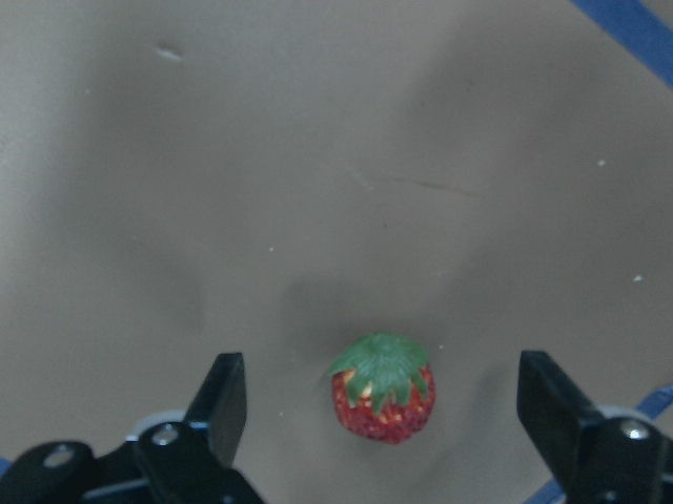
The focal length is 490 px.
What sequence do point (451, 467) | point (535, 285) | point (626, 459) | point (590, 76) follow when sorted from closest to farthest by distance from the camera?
point (626, 459) → point (590, 76) → point (535, 285) → point (451, 467)

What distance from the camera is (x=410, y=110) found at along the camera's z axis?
0.434 ft

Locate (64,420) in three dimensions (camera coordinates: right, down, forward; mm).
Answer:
(-98, 60, 172)

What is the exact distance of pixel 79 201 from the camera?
0.14 meters

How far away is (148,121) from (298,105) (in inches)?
1.63

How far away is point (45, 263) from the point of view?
0.15m

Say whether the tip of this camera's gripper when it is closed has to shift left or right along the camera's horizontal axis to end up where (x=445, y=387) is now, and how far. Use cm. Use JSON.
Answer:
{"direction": "right", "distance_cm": 2.2}

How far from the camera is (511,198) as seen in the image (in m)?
0.14

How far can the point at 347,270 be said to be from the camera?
15.0cm

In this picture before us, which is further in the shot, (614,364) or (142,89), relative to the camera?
(614,364)

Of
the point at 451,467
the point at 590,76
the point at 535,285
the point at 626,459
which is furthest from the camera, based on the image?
the point at 451,467

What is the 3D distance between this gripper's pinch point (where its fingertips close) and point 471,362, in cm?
3.0

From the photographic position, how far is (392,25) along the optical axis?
0.410ft

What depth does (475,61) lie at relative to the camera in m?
0.13

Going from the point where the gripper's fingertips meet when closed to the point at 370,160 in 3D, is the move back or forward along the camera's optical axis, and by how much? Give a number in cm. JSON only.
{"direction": "back", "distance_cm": 2.2}

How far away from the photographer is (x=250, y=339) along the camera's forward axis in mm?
159

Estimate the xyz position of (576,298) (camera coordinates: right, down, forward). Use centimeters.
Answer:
(7.2, 1.5, 15.2)

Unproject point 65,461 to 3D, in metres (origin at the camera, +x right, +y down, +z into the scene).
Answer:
(-0.054, 0.041, 0.094)

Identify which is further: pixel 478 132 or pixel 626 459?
pixel 478 132

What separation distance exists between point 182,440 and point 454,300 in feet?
0.29

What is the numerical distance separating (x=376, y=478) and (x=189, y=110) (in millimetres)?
141

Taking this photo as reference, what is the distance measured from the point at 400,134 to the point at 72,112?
9.0 centimetres

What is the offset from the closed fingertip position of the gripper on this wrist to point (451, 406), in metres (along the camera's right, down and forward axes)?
(0.025, 0.015, 0.008)

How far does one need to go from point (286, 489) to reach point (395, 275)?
0.312ft

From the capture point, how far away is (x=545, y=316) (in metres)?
0.15

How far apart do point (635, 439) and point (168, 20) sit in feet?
0.47

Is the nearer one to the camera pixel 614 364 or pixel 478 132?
pixel 478 132
